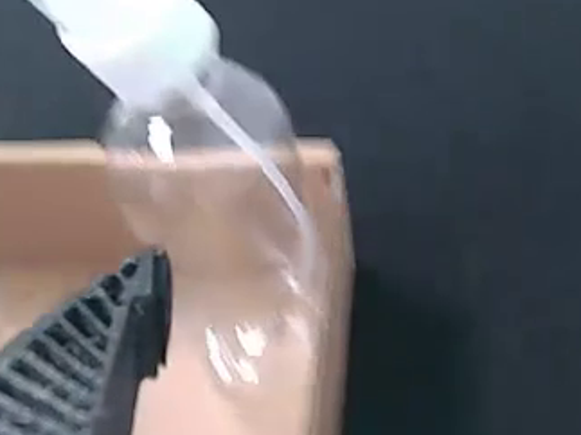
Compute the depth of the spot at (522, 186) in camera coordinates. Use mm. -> Close to 269 mm.
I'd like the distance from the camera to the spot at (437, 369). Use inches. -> About 9.4 in.
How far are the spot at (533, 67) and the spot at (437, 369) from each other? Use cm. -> ~12.3 cm
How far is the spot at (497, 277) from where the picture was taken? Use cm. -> Looks like 25.1 cm.
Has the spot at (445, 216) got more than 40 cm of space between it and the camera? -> no
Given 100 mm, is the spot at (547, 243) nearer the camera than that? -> no
